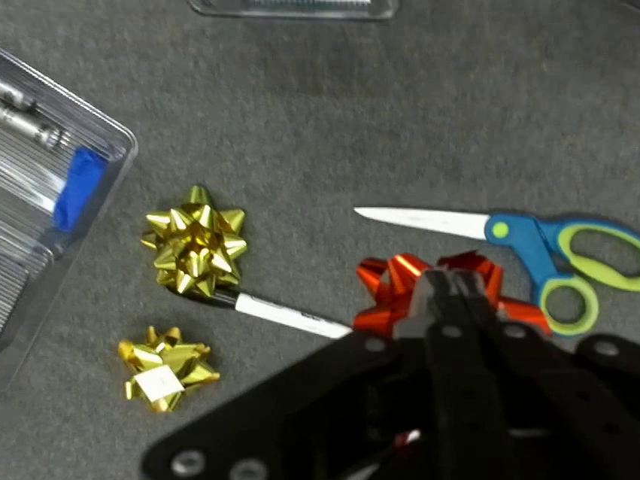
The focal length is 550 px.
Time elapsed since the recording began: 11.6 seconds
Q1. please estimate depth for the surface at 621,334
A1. Roughly 0.373m

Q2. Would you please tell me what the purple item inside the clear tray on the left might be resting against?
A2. The item in the clear tray on the left is actually blue, not purple, and it lies near the tray's right side.

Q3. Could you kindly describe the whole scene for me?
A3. A dark gripper reaches in from the bottom right over a grey surface, with a shiny red bow at its tip. Two gold bows, a white and black marker and a pair of blue and green scissors lie nearby. A clear plastic tray holding a few items is on the left, and part of another clear container shows at the top.

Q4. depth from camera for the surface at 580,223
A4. Roughly 0.342m

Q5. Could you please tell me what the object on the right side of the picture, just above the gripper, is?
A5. A pair of scissors.

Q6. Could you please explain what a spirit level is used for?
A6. A spirit level is used to check whether a surface is perfectly horizontal or vertical.

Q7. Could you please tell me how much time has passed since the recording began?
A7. 11.6 seconds have passed since the recording began.

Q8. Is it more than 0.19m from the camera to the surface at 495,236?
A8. Yes

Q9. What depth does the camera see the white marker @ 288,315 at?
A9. Roughly 0.385m

